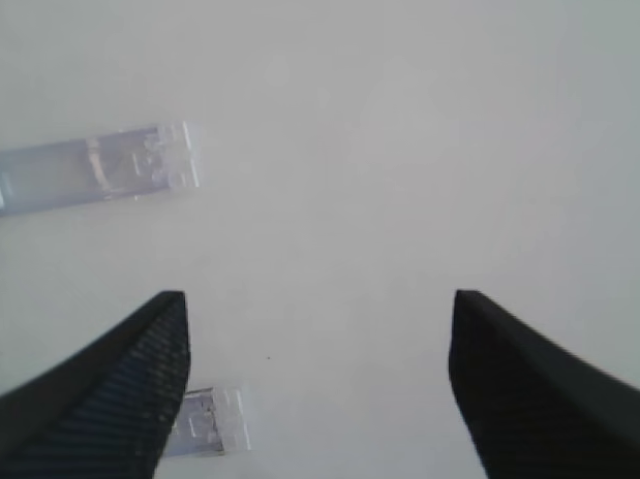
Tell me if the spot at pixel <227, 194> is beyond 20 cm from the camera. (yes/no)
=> Yes.
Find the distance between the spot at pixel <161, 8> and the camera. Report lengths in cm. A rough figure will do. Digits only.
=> 25
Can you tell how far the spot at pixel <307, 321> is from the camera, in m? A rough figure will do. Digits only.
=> 0.28
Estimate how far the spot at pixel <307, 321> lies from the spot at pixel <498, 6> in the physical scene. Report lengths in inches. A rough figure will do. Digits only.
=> 8
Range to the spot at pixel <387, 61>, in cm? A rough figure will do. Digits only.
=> 26
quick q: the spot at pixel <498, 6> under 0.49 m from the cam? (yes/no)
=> Yes.
